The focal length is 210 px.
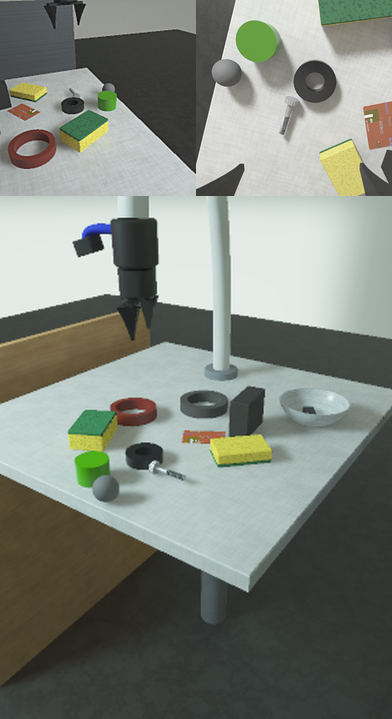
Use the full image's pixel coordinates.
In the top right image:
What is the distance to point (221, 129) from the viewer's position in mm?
395

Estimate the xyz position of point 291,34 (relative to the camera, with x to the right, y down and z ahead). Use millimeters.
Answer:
(-4, -101, 335)

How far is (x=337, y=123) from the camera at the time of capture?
368 millimetres

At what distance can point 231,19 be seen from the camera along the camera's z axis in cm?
34.1

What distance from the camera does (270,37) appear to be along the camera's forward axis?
302mm

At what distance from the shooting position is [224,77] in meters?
0.32

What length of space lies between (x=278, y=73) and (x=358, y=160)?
0.669ft

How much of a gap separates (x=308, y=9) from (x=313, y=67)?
90mm

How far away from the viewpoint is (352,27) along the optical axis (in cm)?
32.1

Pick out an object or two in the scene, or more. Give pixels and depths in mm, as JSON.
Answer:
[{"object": "ball", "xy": [226, 72], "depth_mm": 322}, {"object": "sponge", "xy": [343, 168], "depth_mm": 362}, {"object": "cylinder", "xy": [258, 40], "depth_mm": 305}, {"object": "bolt", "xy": [288, 112], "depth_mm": 354}, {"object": "card", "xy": [380, 125], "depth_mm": 359}]

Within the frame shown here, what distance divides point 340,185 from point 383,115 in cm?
14.9

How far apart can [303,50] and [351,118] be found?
14.5 centimetres

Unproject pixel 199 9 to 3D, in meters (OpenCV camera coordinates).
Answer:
(-0.512, -0.487, 1.230)

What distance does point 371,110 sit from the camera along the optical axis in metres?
0.35

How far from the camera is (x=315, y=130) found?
14.82 inches
